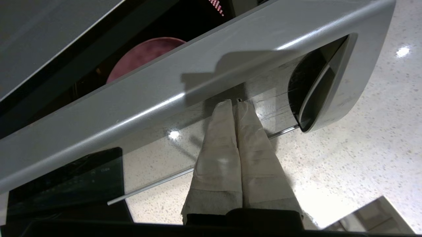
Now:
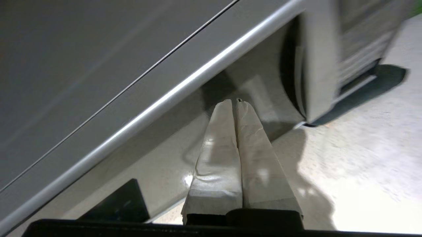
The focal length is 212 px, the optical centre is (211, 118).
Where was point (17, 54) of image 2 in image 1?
out of view
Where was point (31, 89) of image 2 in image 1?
out of view
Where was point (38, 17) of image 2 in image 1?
out of view
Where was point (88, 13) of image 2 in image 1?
out of view
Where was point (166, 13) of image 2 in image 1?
out of view
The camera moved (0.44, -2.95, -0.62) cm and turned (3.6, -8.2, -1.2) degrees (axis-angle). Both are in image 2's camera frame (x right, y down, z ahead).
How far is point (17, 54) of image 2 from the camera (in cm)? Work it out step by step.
Match in image 1: out of view, so can't triangulate
Depth ≈ 25.7 cm
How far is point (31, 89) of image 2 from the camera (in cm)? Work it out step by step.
Match in image 1: out of view, so can't triangulate
Depth ≈ 21.6 cm
